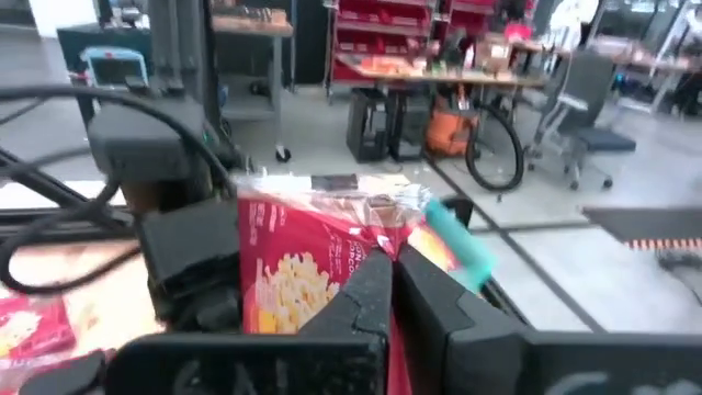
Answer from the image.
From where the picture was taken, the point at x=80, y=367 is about 166 millimetres away.
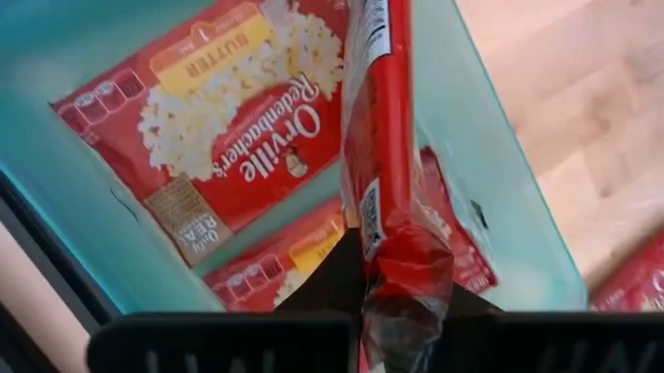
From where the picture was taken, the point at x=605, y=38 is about 243 millimetres away.
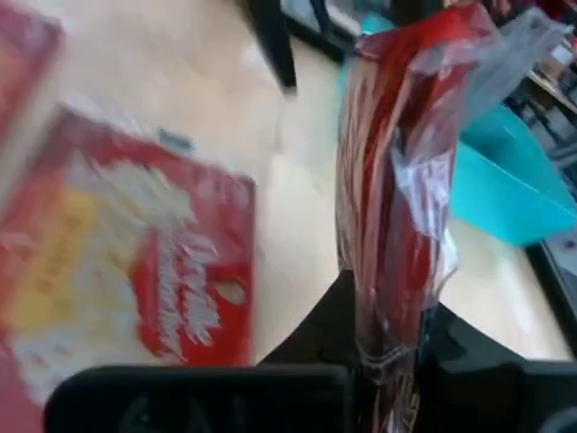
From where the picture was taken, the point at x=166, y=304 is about 163 millimetres away.
